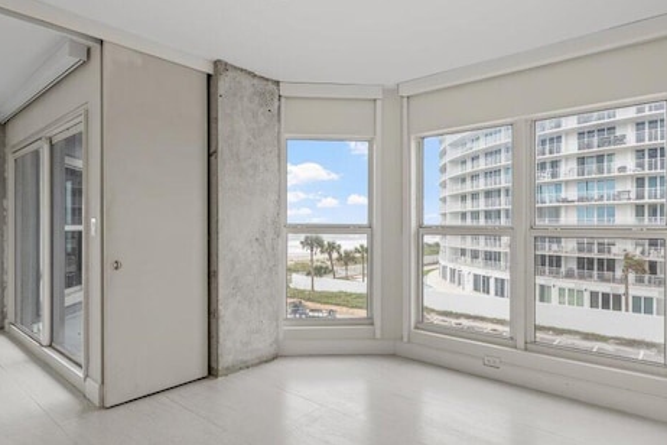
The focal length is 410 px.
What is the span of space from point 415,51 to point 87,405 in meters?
3.65

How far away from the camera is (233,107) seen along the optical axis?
3.63 metres

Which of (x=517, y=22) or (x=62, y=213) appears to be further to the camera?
(x=62, y=213)

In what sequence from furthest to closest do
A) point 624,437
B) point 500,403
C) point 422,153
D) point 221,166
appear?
point 422,153 > point 221,166 > point 500,403 > point 624,437

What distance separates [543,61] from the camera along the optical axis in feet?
10.6

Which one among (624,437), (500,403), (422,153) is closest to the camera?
(624,437)

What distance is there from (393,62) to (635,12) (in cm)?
167

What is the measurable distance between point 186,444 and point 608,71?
3804 mm

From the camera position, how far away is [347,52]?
333cm

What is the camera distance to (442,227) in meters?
4.01

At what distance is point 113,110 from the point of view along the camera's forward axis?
2957 mm

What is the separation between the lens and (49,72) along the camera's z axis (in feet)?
11.4

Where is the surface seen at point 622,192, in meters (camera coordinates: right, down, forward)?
(2.17, -0.22, 3.08)

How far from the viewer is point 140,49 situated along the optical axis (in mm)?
3084

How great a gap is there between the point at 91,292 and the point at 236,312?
1.14 metres

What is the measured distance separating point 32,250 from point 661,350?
603cm

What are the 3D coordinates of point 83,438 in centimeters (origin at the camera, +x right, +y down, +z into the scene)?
(-152, 131, 243)

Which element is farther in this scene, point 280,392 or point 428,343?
point 428,343

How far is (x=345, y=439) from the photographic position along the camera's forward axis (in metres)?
2.44

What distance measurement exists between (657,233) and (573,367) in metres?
1.15

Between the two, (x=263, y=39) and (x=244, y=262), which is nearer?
(x=263, y=39)

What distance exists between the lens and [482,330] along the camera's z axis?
147 inches

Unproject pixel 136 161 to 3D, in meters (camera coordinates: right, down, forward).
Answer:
(-1.48, -0.45, 3.07)
